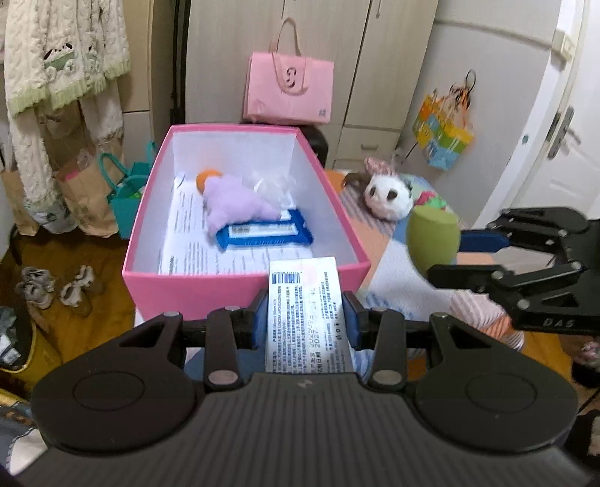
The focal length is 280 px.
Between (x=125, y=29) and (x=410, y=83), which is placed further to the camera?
(x=410, y=83)

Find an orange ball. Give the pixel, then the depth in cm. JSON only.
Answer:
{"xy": [203, 177], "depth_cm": 42.0}

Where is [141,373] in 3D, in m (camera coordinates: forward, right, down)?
(0.054, -0.040, 0.035)

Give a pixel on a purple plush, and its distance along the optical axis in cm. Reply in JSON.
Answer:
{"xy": [234, 203], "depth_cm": 35.1}

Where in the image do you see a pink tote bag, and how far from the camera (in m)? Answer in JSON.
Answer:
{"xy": [289, 89], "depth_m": 0.937}

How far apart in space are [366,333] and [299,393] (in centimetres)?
6.1

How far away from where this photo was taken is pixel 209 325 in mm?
92

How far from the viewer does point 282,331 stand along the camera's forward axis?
0.133m

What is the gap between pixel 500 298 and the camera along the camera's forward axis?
0.434 ft

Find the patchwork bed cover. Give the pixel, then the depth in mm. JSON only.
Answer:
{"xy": [401, 284], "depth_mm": 372}

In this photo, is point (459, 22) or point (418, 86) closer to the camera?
point (459, 22)

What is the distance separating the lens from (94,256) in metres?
1.034

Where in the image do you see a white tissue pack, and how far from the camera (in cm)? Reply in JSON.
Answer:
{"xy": [306, 311], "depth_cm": 14.2}

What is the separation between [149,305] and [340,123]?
1209 mm

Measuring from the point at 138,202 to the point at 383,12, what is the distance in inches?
48.35

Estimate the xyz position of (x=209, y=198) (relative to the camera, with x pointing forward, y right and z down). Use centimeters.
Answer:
(36.3, -12.6, -4.5)

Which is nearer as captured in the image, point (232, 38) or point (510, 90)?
point (510, 90)

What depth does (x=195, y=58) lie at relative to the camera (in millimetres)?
847

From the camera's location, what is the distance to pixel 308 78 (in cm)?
93.9

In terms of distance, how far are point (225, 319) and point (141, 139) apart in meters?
1.313

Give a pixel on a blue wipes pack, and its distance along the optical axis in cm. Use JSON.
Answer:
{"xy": [264, 231], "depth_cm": 36.8}

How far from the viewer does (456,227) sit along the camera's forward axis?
0.164 metres

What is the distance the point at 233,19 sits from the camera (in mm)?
783
